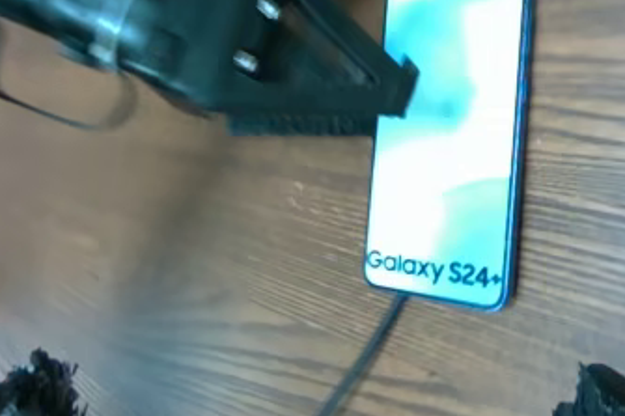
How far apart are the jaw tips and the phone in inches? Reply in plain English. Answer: That's about 8 inches.
